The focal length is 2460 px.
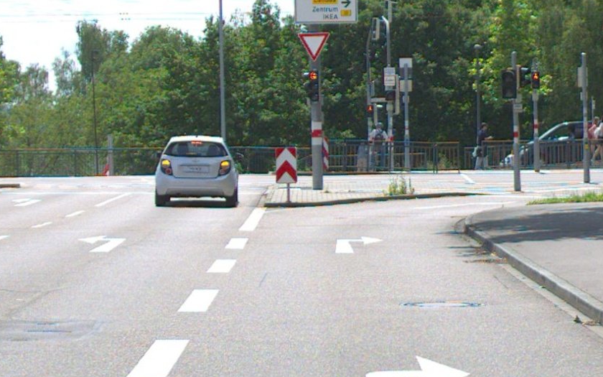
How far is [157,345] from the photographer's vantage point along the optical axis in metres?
17.9

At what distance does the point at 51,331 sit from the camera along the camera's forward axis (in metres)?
19.0

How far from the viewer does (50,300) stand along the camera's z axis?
895 inches

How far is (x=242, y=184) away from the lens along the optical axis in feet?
171

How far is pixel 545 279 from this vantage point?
25987 mm

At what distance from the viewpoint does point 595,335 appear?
61.9ft

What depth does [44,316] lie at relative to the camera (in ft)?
68.3

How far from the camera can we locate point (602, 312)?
21444 mm
